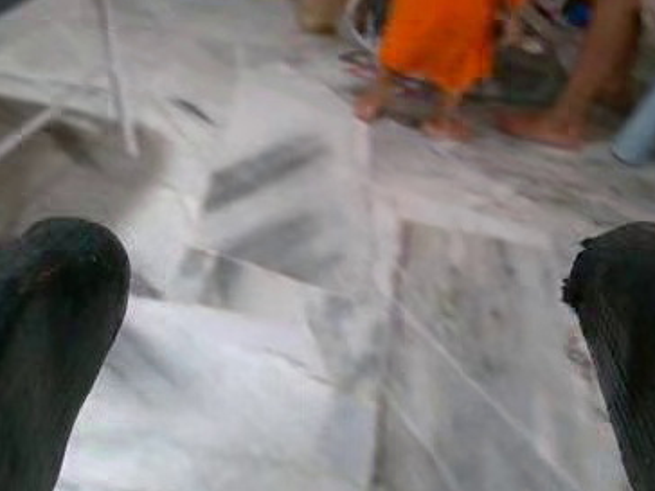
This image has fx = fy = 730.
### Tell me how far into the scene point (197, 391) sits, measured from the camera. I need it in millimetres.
Around 1041 millimetres.

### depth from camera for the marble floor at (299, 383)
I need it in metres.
Around 1.094 metres.

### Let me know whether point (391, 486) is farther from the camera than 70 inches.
No.

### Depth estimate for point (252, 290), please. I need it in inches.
Around 47.5 inches.

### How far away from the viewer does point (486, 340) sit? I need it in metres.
Around 1.248 metres.

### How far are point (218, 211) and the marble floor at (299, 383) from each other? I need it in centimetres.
Around 39.2 centimetres.

